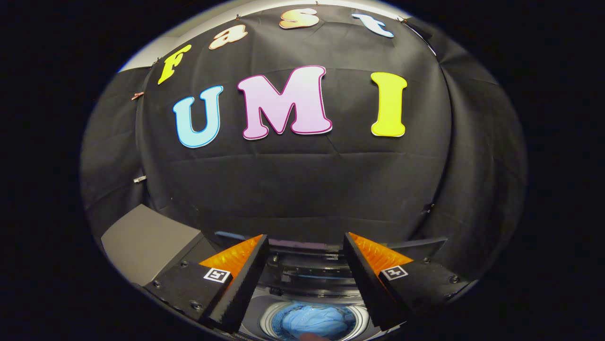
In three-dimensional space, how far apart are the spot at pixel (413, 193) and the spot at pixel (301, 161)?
61.7 centimetres.
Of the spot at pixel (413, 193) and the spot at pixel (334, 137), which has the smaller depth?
The spot at pixel (334, 137).
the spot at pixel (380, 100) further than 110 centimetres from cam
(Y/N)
N.
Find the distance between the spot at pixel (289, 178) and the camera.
66.9 centimetres.
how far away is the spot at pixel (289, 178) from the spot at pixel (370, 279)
61.6 centimetres.
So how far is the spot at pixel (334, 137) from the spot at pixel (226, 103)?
50.3 centimetres.
